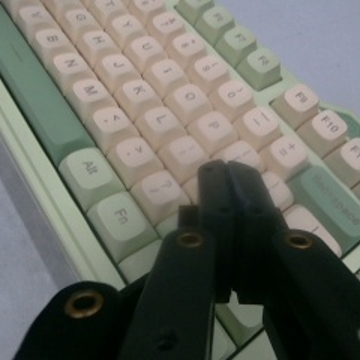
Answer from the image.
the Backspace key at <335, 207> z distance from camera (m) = 0.13
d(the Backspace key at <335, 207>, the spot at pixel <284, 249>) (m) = 0.07
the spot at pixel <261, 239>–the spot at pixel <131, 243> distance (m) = 0.05
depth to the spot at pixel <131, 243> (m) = 0.11
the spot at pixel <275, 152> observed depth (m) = 0.14
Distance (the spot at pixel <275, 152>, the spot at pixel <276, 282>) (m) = 0.08
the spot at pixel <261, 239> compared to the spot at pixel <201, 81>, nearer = spot at pixel <261, 239>
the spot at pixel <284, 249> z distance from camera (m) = 0.07
